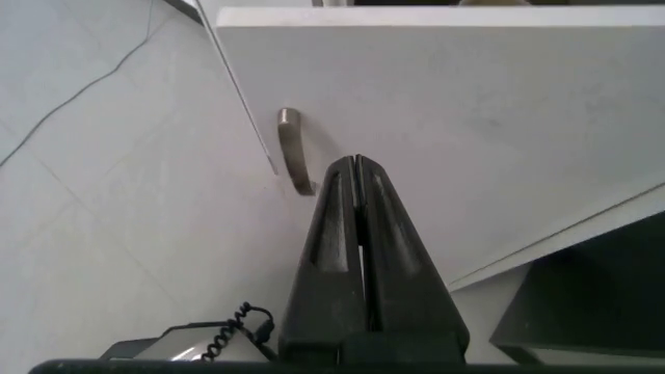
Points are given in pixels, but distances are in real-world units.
[request] distance between pixel column 178, row 71 and pixel column 180, row 139?
[reply] I get 0.292 m.
[request] distance between pixel column 158, row 107 and pixel column 280, row 278?
[reply] I get 0.716 m.
[request] distance between pixel column 220, row 108 and pixel column 186, row 153?
[reply] I get 0.182 m.
[request] camera distance: pixel column 280, row 278 less than pixel column 167, row 100? Return a boolean.
[reply] true
[request] If I'm looking through this camera, how far away is pixel column 178, row 71?
[reply] 1.181 m.
[request] Estimate how far from the lens pixel column 220, row 108 is.
[reply] Roughly 1.089 m.
[request] Tell me the distance between the camera and pixel column 180, row 139.
[reply] Depth: 1.055 m.
